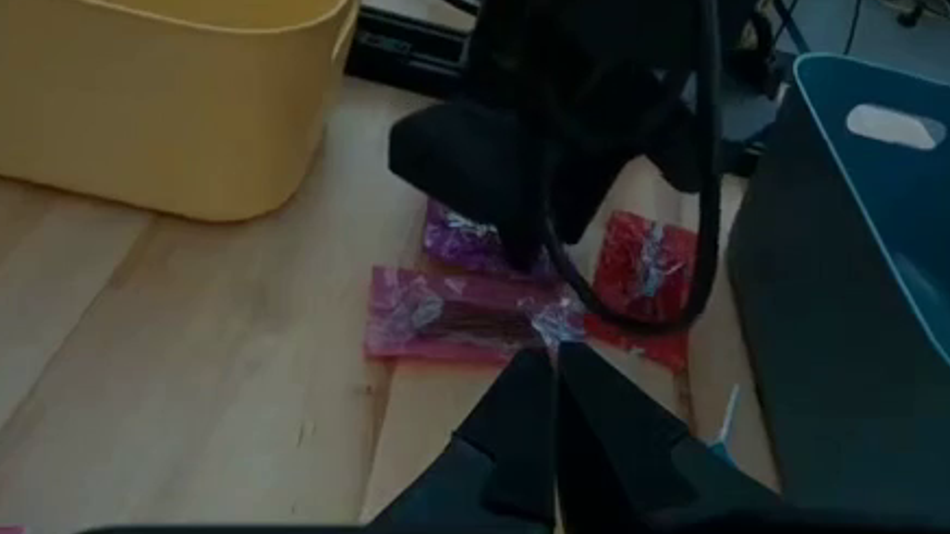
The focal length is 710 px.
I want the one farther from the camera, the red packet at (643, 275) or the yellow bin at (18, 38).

The red packet

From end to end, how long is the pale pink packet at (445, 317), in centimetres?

About 10.8 cm

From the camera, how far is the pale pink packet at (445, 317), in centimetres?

About 34.6 cm

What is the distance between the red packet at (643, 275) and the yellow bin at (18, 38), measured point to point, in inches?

About 12.6 in

